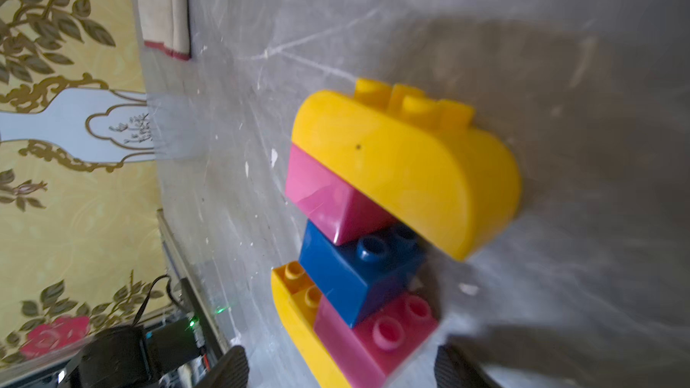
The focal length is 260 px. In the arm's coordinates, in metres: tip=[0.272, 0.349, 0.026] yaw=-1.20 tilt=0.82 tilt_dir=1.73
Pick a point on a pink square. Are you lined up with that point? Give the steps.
Pink square: at (320, 189)
Where the gripper would land if lowered straight down: (382, 326)
Error right in the picture ≈ -0.002 m
Error up in the picture ≈ 0.060 m
Picture right, in the arm's axes = (cos(yaw), sin(yaw)) = (cos(-1.20), sin(-1.20)) = (0.362, -0.932)
Picture up, in the arm's axes = (-sin(yaw), cos(yaw)) = (0.932, 0.362)
Move = error right * picture right + error up * picture up = -0.002 * (0.362, -0.932) + 0.060 * (0.932, 0.362) = (0.055, 0.024) m
Target = tip + move = (0.272, 0.349) + (0.055, 0.024) = (0.327, 0.373) m
Length of the move = sqrt(0.055^2 + 0.024^2) = 0.060 m
Lined up (within 0.02 m)? 0.060 >= 0.02, so no
